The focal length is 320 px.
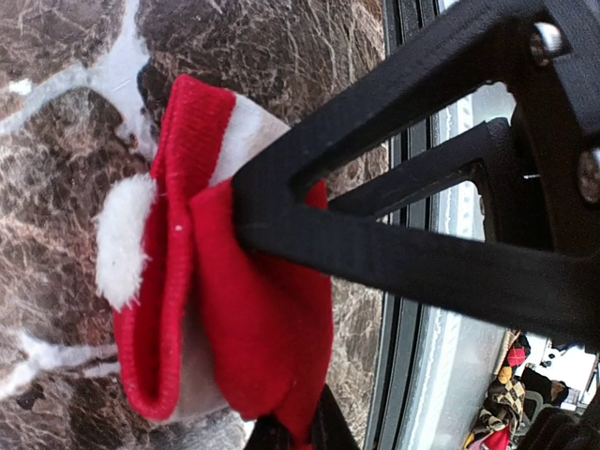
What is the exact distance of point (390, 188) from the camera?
0.317 ft

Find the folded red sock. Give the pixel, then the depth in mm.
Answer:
(225,308), 64 mm

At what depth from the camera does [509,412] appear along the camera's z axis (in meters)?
0.405

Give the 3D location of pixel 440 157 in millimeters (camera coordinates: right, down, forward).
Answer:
(46, -22, 92)

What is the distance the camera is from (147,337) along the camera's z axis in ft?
0.184

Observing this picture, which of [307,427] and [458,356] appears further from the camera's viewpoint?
[458,356]

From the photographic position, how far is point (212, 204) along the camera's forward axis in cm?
6.2

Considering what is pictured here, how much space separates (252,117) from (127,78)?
0.032 m

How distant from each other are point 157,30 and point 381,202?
0.081 meters

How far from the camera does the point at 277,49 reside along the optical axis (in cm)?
9.1

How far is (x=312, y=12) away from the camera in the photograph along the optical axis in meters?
0.099

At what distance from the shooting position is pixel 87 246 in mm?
61

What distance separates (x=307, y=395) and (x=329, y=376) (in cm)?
5.8

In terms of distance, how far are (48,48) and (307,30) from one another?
83 millimetres

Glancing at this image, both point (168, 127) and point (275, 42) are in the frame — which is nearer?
point (168, 127)

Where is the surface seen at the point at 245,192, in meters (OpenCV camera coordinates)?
(-0.010, -0.007, 0.065)

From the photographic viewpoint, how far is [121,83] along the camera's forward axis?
62mm

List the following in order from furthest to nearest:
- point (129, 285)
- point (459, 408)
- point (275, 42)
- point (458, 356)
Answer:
1. point (459, 408)
2. point (458, 356)
3. point (275, 42)
4. point (129, 285)
